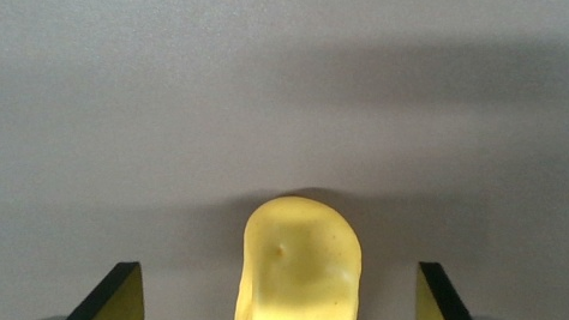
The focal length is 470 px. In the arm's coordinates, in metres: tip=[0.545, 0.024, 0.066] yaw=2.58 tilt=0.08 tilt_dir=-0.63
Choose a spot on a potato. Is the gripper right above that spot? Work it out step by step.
Potato: at (295, 296)
Going straight down, the gripper lands at: (287, 270)
Gap right in the image ≈ 0.004 m
Gap up in the image ≈ -0.010 m
Image right, in the arm's axes = (cos(yaw), sin(yaw)) = (cos(2.58), sin(2.58)) = (-0.846, 0.533)
Image up, in the arm's axes = (-sin(yaw), cos(yaw)) = (-0.533, -0.846)
Move = gap right × image right + gap up × image up = 0.004 × (-0.846, 0.533) + (-0.010) × (-0.533, -0.846) = (0.002, 0.011) m
Target = tip + move = (0.545, 0.024) + (0.002, 0.011) = (0.547, 0.035) m
Distance to move = √(0.002² + 0.011²) = 0.011 m
Lined up (within 0.02 m)? 0.011 < 0.02, so yes
